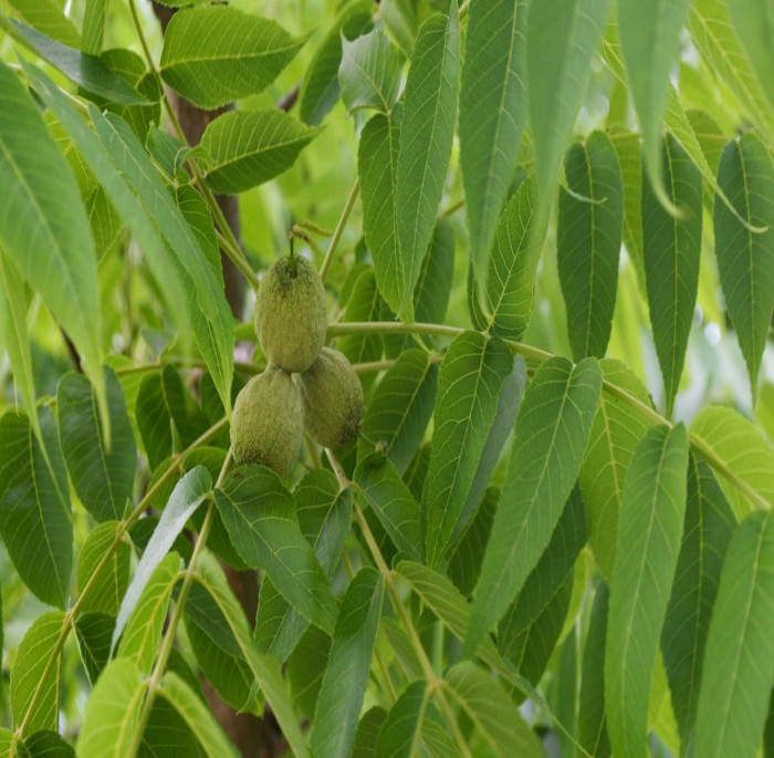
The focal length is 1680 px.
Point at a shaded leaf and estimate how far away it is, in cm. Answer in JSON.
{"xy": [642, 580], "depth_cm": 65.2}
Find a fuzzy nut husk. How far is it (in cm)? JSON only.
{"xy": [291, 314], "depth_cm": 76.7}
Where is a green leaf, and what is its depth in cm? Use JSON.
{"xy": [182, 248], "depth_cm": 63.9}
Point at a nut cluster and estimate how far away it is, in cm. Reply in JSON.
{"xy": [295, 374], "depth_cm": 80.0}
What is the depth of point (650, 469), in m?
0.673
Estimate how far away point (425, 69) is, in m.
0.689
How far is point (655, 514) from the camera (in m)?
0.661
